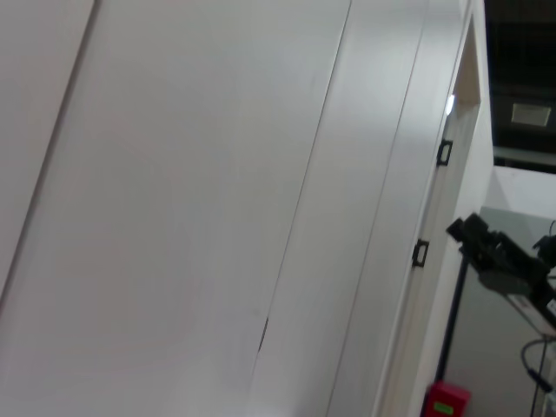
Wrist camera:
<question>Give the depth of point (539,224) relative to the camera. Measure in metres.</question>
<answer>1.684</answer>
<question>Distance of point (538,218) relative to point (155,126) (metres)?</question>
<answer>1.639</answer>
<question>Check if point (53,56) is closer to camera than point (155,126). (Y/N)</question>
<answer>Y</answer>
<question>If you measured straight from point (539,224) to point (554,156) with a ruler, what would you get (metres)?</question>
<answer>2.293</answer>
